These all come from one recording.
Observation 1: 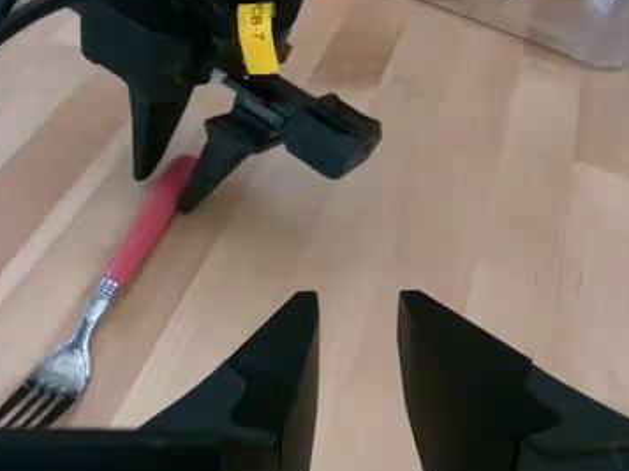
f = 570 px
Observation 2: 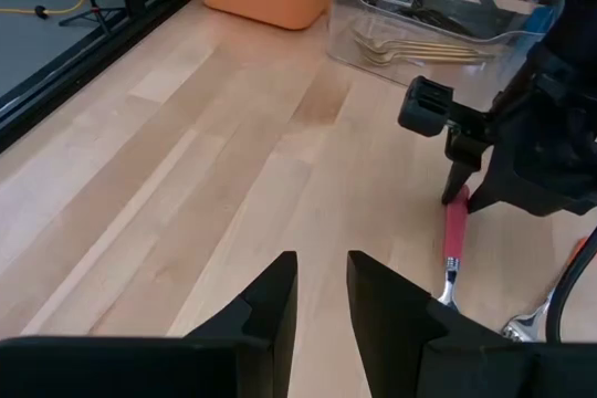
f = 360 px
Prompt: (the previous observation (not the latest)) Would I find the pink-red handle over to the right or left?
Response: left

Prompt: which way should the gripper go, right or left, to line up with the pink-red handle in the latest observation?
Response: right

